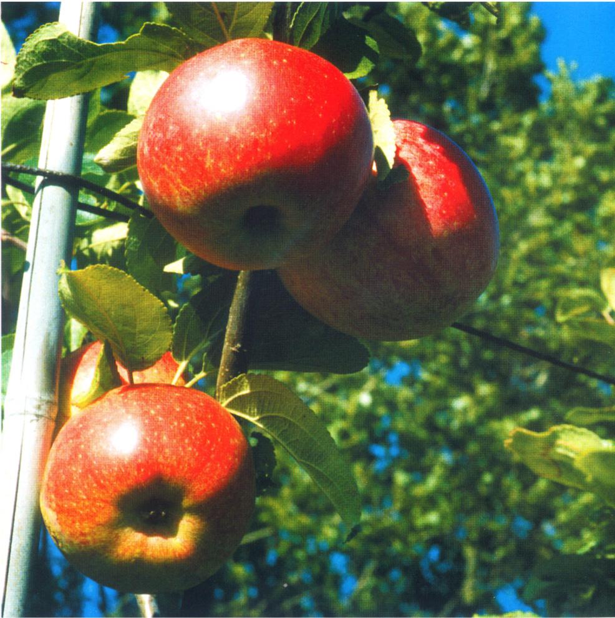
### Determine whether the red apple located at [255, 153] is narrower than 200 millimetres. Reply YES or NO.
YES

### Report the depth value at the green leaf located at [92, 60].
Maybe 443 millimetres.

